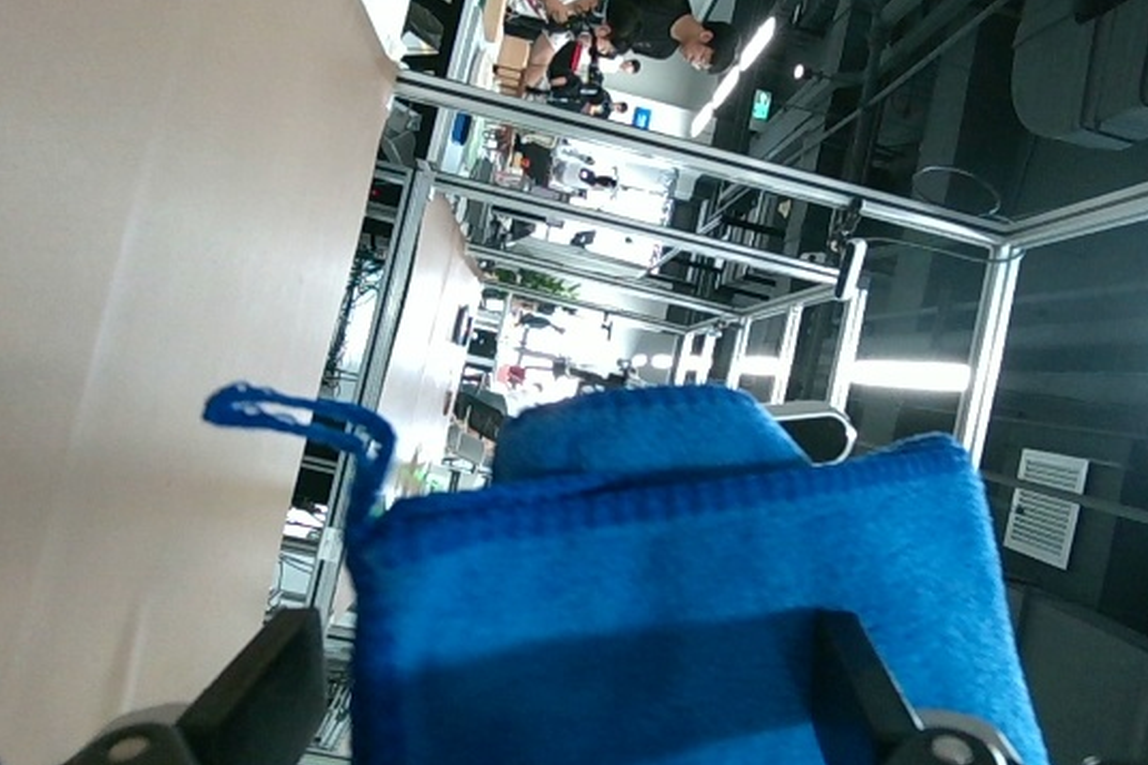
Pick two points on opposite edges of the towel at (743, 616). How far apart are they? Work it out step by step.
Actual size ≈ 12.0 cm
Endpoints: (358, 628), (1005, 608)
Apparent size = sqrt((1005 - 358)^2 + (628 - 608)^2) = 647 px
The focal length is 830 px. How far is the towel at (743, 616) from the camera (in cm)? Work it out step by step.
Distance from the camera = focal length * actual size / apparent size = 830 * 12.0 / 647 = 15.4 cm
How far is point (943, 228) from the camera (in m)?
1.437
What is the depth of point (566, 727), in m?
0.140
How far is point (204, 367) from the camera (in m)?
0.902
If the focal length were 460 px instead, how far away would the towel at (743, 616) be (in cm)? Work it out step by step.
Distance from the camera = focal length * actual size / apparent size = 460 * 12.0 / 647 = 8.5 cm
